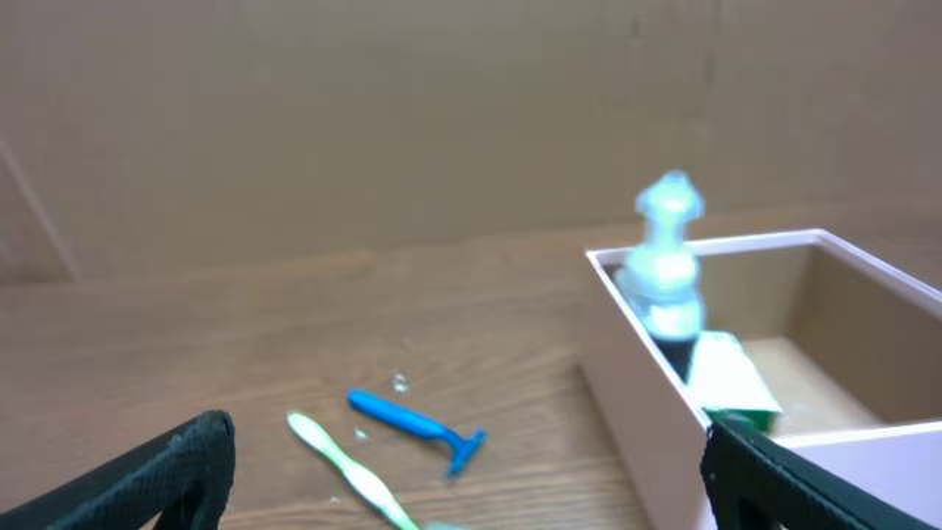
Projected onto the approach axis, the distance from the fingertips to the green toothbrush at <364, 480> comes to 13.9 centimeters.
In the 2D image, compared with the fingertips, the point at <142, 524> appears lower.
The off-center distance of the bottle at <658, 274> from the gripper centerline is 10.8 centimeters right.
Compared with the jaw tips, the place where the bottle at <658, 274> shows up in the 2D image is higher.
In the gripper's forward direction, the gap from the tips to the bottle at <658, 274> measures 17.7 centimeters.
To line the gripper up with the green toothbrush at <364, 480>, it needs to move 6.8 centimeters left.
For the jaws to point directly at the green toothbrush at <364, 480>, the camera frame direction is down.
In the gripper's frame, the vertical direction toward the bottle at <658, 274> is down.
